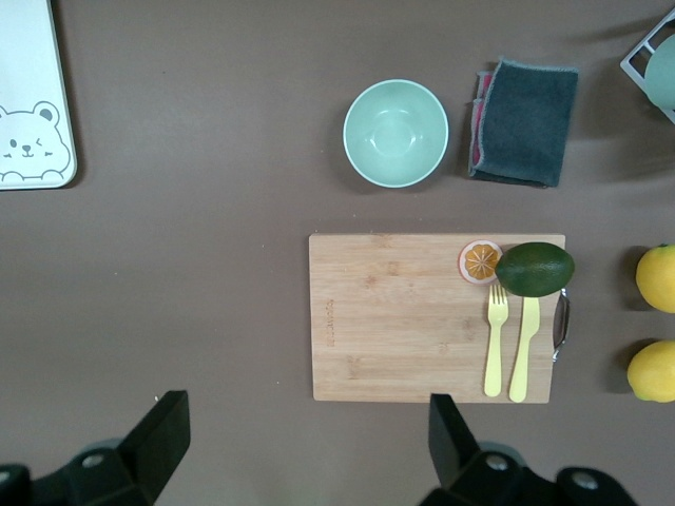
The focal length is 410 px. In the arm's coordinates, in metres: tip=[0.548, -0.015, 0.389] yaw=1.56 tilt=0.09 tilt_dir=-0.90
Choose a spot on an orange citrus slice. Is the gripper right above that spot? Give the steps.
Orange citrus slice: pixel (479, 257)
Where the gripper would land: (348, 251)
Gap right in the image: about 0.169 m
Gap up in the image: about -0.008 m
Image right, in the arm's axes = (cos(yaw), sin(yaw)) = (cos(1.56), sin(1.56)) = (0.011, 1.000)
Image up, in the arm's axes = (-sin(yaw), cos(yaw)) = (-1.000, 0.011)
Move = gap right * image right + gap up * image up = 0.169 * (0.011, 1.000) + (-0.008) * (-1.000, 0.011) = (0.010, 0.169) m
Goal = tip + move = (0.548, -0.015) + (0.010, 0.169) = (0.558, 0.154) m
Distance to move = sqrt(0.010^2 + 0.169^2) = 0.169 m
Lined up (within 0.02 m)? 0.169 >= 0.02, so no
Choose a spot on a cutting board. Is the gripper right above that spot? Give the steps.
Cutting board: pixel (402, 329)
Where the gripper would land: (348, 251)
Gap right in the image: about 0.073 m
Gap up in the image: about -0.108 m
Image right, in the arm's axes = (cos(yaw), sin(yaw)) = (cos(1.56), sin(1.56)) = (0.011, 1.000)
Image up, in the arm's axes = (-sin(yaw), cos(yaw)) = (-1.000, 0.011)
Move = gap right * image right + gap up * image up = 0.073 * (0.011, 1.000) + (-0.108) * (-1.000, 0.011) = (0.109, 0.072) m
Goal = tip + move = (0.548, -0.015) + (0.109, 0.072) = (0.657, 0.057) m
Distance to move = sqrt(0.109^2 + 0.072^2) = 0.131 m
Lined up (within 0.02 m)? 0.131 >= 0.02, so no
